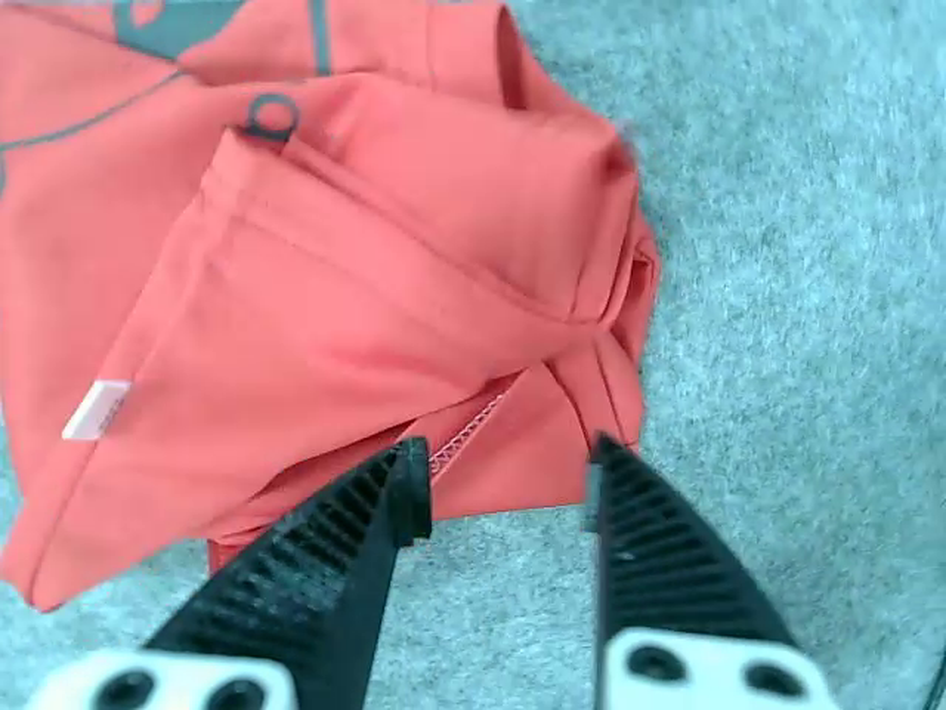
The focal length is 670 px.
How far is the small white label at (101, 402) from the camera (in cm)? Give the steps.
True size ~ 2.0 cm
Opposite edges: (77, 440), (116, 380)
Apparent size = sqrt((116 - 77)**2 + (440 - 380)**2) = 72 px
Depth = focal length * true size / apparent size = 670 * 2.0 / 72 = 18.6 cm
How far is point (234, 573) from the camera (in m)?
0.092
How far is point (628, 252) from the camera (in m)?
0.194
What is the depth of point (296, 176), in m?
0.181
